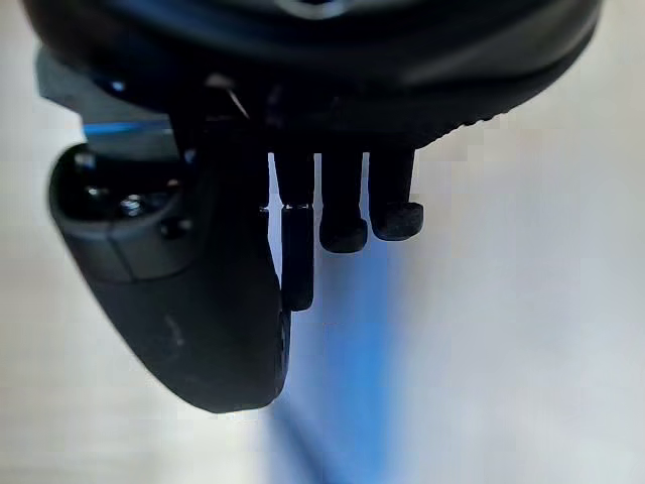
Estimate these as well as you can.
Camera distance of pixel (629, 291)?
The camera is 12.5 centimeters from pixel (629, 291).
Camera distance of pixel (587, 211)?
Maybe 13.0 centimeters.
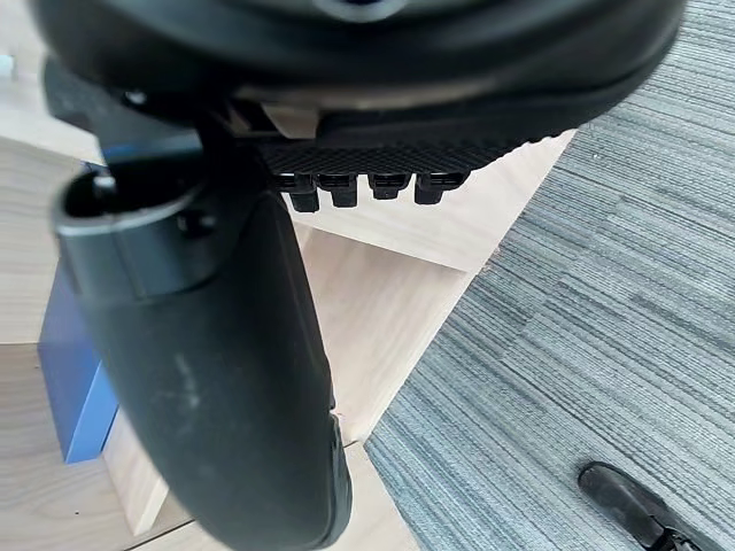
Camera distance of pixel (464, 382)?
The camera is 62.0 centimeters from pixel (464, 382).
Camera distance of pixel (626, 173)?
Maybe 50.8 centimeters.
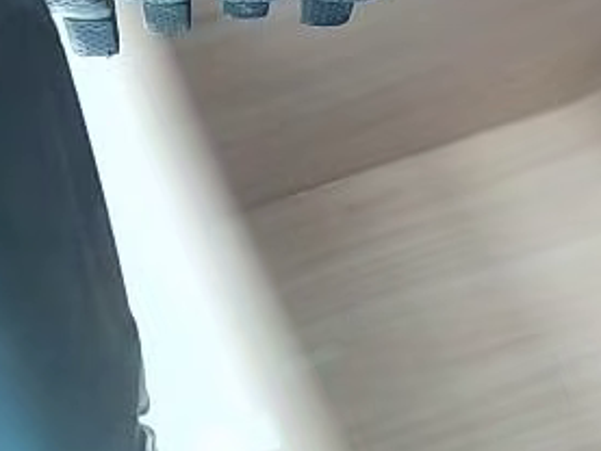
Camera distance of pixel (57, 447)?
The camera is 6.8 centimeters from pixel (57, 447).
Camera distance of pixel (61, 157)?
Maybe 6.0 centimeters.
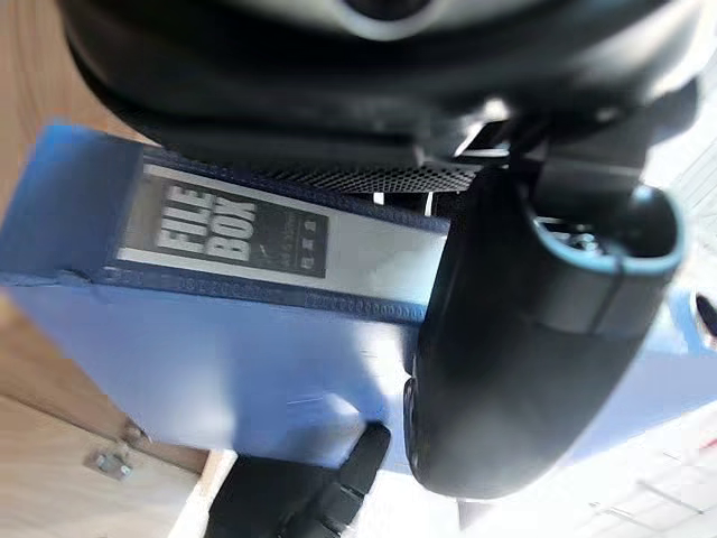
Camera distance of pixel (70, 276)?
The camera is 7.6 centimeters from pixel (70, 276).
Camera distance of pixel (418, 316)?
Maybe 9.1 centimeters.
